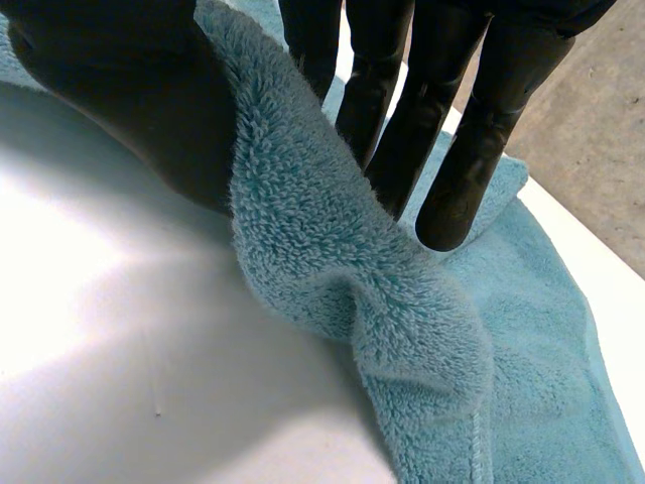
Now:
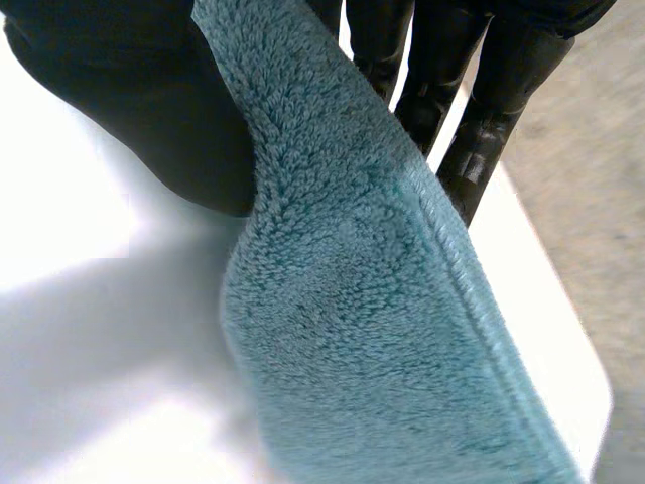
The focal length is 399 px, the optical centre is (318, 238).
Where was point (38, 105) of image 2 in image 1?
[53, 349]
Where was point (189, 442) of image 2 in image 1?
out of view
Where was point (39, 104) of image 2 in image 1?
[55, 347]
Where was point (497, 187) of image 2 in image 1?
[628, 282]
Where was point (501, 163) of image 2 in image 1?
[615, 253]
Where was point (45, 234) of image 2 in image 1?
out of view
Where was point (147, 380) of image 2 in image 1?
out of view
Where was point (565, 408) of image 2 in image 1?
out of view
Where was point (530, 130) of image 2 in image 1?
[642, 208]
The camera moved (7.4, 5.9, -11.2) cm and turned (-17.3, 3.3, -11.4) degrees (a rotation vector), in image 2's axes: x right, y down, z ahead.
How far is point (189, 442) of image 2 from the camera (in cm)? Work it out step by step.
Match in image 1: out of view, so can't triangulate
Depth by eye: about 23.2 cm
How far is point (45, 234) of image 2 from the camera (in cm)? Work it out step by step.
Match in image 1: out of view, so can't triangulate
Depth by eye: about 22.0 cm
